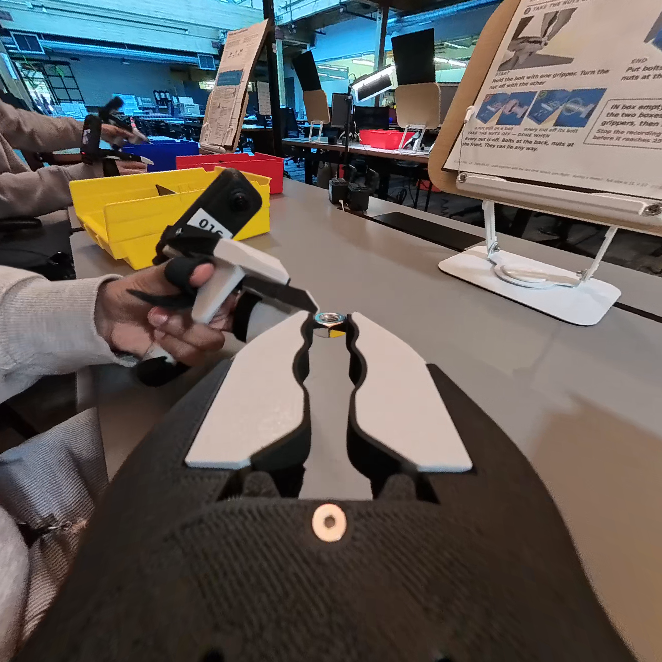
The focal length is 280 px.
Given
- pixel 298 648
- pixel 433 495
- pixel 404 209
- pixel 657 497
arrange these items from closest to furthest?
pixel 298 648 < pixel 433 495 < pixel 657 497 < pixel 404 209

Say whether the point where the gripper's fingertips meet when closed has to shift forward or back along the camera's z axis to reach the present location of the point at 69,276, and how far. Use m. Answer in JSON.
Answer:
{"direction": "forward", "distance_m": 0.667}

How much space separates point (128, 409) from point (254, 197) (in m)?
0.227

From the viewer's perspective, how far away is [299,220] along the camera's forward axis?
0.674 m

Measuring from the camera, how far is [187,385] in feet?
0.864

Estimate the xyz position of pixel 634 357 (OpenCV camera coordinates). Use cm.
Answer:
(33.3, 2.9, 30.4)

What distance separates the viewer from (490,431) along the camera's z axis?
73mm

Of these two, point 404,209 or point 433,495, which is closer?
point 433,495

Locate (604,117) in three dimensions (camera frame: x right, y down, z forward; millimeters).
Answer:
(277, -217, 282)

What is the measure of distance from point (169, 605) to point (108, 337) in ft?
0.828

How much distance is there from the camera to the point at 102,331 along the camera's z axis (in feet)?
0.752

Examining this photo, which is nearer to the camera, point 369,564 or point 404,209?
point 369,564

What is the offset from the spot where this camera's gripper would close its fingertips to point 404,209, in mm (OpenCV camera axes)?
(203, -326, 618)

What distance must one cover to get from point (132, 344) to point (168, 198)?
29.5 centimetres

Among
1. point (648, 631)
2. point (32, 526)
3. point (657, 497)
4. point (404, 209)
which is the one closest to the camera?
point (648, 631)

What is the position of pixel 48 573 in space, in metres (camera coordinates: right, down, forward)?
(-0.207, 0.178, 0.204)

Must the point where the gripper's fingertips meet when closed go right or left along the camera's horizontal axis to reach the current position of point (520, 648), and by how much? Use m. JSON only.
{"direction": "right", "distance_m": 0.026}

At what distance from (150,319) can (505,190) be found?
406 millimetres

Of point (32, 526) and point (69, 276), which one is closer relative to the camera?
point (32, 526)

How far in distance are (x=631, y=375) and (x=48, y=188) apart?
1195 mm

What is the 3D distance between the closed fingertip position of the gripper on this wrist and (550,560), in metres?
0.114

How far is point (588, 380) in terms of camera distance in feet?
0.909

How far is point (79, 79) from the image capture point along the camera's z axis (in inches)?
184.61

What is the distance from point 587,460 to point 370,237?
49.5cm

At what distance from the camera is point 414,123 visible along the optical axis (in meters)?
1.857

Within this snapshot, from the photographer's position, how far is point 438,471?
0.064 meters

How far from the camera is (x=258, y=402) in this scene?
0.262ft
